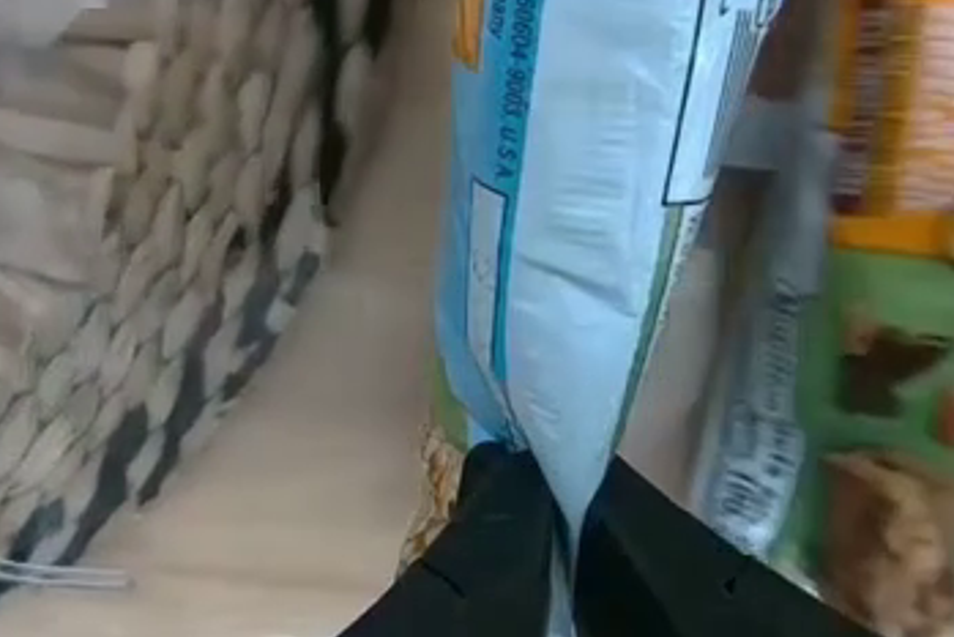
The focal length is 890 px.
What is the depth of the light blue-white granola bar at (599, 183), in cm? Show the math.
Physical span ≈ 2.7 cm
Endpoints: (452, 148), (701, 208)
Span in pixels = √((701 - 452)² + (208 - 148)²) = 256 px
Depth = focal length · physical span / span in pixels = 890 · 2.7 / 256 = 9.4 cm
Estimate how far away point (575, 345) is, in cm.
9.3
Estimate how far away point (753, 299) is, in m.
0.117
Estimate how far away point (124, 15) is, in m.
0.107
